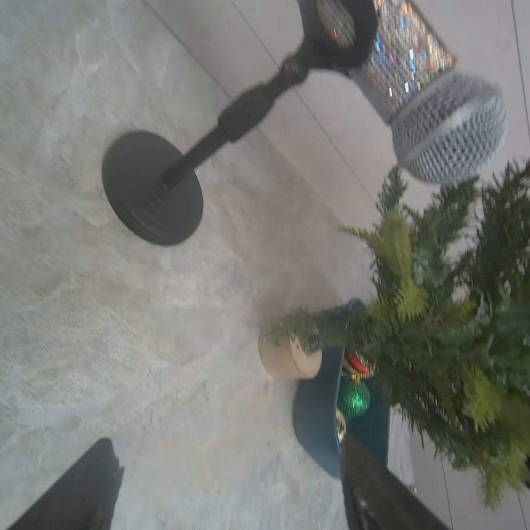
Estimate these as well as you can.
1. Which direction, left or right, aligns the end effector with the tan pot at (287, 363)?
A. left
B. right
B
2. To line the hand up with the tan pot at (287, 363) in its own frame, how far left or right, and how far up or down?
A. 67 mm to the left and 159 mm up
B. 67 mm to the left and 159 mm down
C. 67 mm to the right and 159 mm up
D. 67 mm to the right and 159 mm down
D
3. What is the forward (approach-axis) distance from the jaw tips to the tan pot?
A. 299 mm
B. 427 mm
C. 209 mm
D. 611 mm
C
